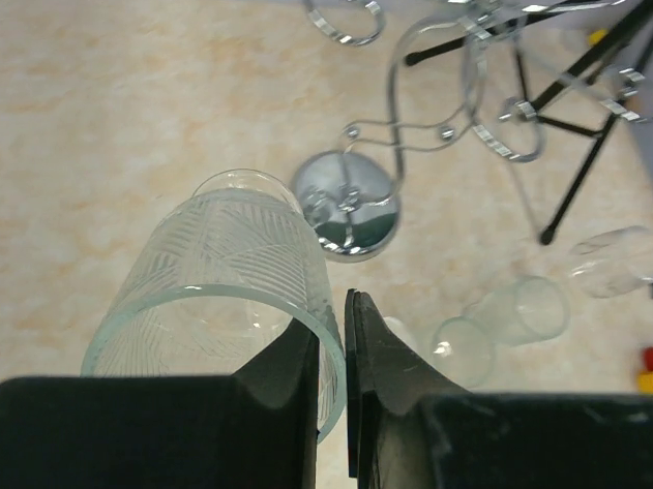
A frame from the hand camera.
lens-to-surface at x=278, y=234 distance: 14.3 cm
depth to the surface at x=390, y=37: 69.5 cm
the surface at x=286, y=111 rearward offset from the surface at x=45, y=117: 8.5 cm
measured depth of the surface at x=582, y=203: 68.2 cm
